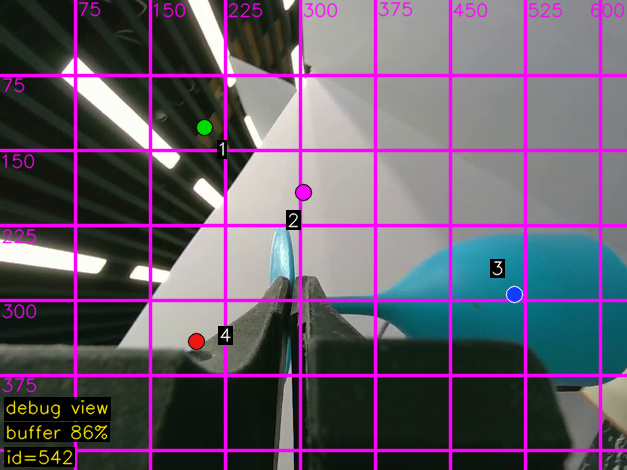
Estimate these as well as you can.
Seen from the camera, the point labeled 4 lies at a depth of 34.3 inches.
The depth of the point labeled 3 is 6.6 inches.
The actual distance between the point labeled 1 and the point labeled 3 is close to 117.4 inches.
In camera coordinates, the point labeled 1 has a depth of 113.2 inches.
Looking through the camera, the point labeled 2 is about 35.6 inches away.
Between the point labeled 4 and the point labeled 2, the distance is 16.5 inches.
